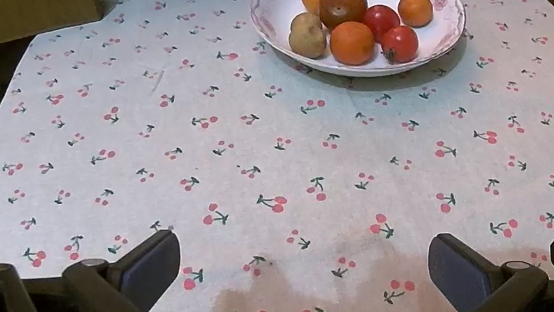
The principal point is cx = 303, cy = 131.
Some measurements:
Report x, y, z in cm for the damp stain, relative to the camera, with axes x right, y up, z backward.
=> (-1.4, -8.9, -21.8)
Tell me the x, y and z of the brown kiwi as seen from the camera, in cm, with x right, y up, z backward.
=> (0.4, 7.7, -32.5)
